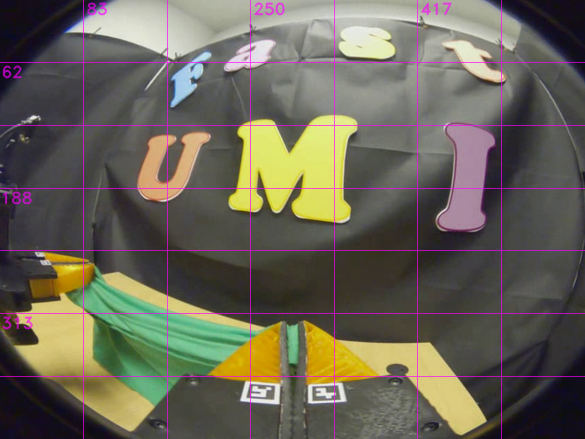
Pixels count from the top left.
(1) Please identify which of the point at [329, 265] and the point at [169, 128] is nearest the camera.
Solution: The point at [329, 265] is the nearer one.
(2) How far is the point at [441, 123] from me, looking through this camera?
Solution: 42.6 centimetres.
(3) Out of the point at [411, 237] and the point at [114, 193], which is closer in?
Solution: Looks like the point at [411, 237].
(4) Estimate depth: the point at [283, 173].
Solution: Depth: 56.0 centimetres.
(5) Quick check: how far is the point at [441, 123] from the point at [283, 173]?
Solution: I'd say 45.2 centimetres.
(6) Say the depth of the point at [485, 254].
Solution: 38.5 centimetres or so.
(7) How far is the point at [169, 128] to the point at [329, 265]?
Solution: That's roughly 81.5 centimetres.
